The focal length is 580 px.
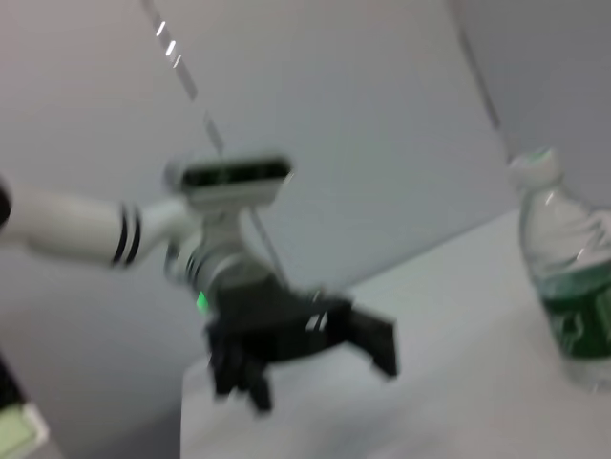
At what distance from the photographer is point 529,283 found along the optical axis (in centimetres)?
66.3

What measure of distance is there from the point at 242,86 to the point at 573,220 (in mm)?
545

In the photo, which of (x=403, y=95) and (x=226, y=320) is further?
(x=403, y=95)

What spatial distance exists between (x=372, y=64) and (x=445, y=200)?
0.771 feet

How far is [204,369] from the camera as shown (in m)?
0.84

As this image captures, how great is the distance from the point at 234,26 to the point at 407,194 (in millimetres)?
351

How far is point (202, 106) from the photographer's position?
31.95 inches

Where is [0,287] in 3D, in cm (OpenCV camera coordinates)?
(-41.3, 7.5, 77.5)

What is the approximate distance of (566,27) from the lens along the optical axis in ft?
2.12

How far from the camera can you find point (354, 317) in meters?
0.40

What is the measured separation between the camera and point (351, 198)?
0.87 meters

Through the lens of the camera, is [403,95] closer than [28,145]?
No

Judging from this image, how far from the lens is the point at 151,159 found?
803 millimetres

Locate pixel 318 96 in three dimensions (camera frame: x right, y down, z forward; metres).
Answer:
(0.009, -0.197, 0.845)

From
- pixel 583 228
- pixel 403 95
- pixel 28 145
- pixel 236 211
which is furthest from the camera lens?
pixel 403 95

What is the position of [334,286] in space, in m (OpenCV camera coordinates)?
(0.035, 0.085, 0.880)

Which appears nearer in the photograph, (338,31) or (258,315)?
(258,315)

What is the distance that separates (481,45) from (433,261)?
31.8 cm

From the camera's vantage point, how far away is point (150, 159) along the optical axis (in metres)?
0.80

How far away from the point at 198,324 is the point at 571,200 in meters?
0.58

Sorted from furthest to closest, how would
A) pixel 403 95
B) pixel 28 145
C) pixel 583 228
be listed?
pixel 403 95, pixel 28 145, pixel 583 228

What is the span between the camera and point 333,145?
0.86 m

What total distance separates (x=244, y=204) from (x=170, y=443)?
53.7cm
